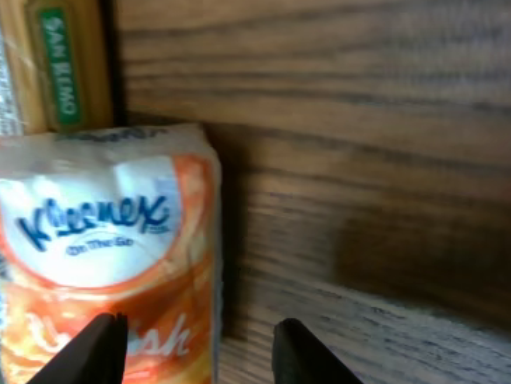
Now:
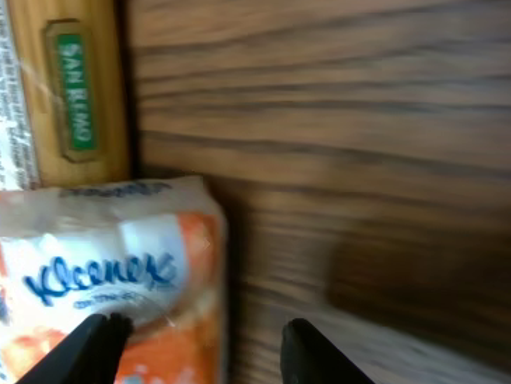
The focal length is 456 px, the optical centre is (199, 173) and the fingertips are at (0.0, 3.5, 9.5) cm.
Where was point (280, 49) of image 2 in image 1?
[251, 39]
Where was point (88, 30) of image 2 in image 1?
[70, 6]
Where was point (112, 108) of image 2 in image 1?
[97, 86]
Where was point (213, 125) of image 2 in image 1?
[193, 109]
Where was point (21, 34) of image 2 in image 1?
[4, 9]
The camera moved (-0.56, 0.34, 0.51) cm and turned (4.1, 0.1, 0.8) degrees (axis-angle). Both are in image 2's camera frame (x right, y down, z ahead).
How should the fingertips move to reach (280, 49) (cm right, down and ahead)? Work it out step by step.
In image 1: (251, 39)
Lens distortion: small
With the camera's turn undone = (251, 39) rotated by (-4.1, -0.1, -0.8) degrees = (248, 73)
Disparity in x = 248 - 280 = -32 px
Pixels from centre = 248 - 199 = 49 px
Depth = (focal length * move right - pixels from centre * move ahead) / disparity = (456 * (-0.56) - 49 * 0.51) / (-32) = (-255.36 - 24.99) / (-32) = -280.35 / (-32) = 8.8 cm
Right of the camera = (x - centre x) * depth / focal length = (280 - 199) * 8.8 / 456 = 1.6 cm
Down from the camera = (y - centre y) * depth / focal length = (49 - 173) * 8.8 / 456 = -2.4 cm
From the fingertips = (right, down, depth) - fingertips = (1.6, -2.4, 8.8) - (0.0, 3.5, 9.5) = (1.6, -5.9, -0.7) cm
Would closing now pinch that exact spot? no
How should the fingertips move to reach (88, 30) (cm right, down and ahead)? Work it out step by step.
In image 1: (70, 6)
Lens distortion: small
With the camera's turn undone = (70, 6) rotated by (-4.1, -0.1, -0.8) degrees = (70, 44)
Disparity in x = 70 - 88 = -18 px
Pixels from centre = 70 - 199 = -129 px
Depth = (focal length * move right - pixels from centre * move ahead) / disparity = (456 * (-0.56) - (-129) * 0.51) / (-18) = (-255.36 - (-65.79)) / (-18) = -189.57 / (-18) = 10.5 cm
Right of the camera = (x - centre x) * depth / focal length = (88 - 199) * 10.5 / 456 = -2.6 cm
Down from the camera = (y - centre y) * depth / focal length = (30 - 173) * 10.5 / 456 = -3.3 cm
From the fingertips = (right, down, depth) - fingertips = (-2.6, -3.3, 10.5) - (0.0, 3.5, 9.5) = (-2.6, -6.8, 1.0) cm
Would closing now pinch that exact spot? no
